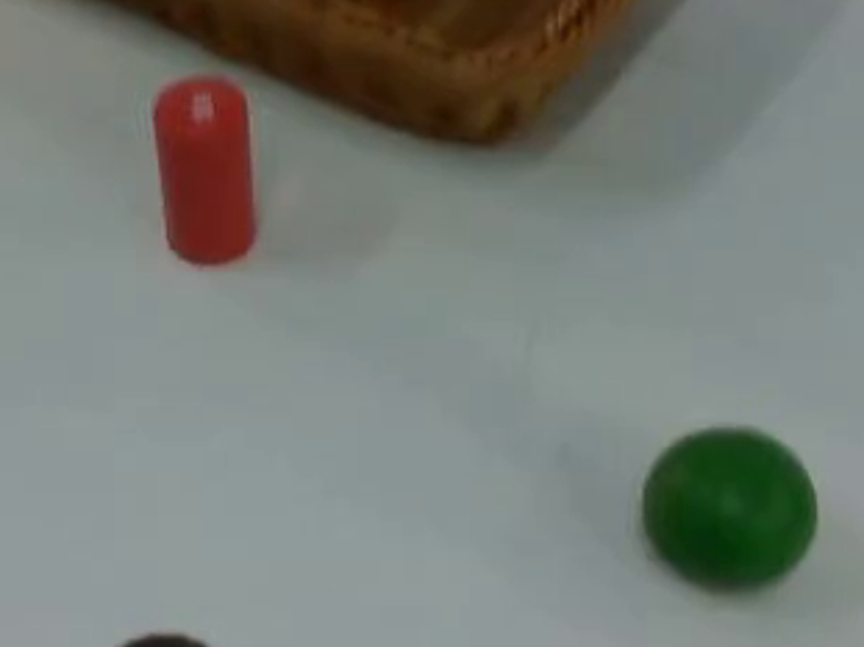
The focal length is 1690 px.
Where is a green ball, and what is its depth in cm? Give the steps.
Position in the image: (726, 506)
Endpoints: (643, 509), (818, 509)
Size in pixels = 818 - 643 = 175 px
Actual size ≈ 4.4 cm
Depth = focal length × actual size / size in pixels = 1690 × 4.4 / 175 = 42.5 cm
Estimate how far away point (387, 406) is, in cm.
50.5
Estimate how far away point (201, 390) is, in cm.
51.0
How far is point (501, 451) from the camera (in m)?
0.49
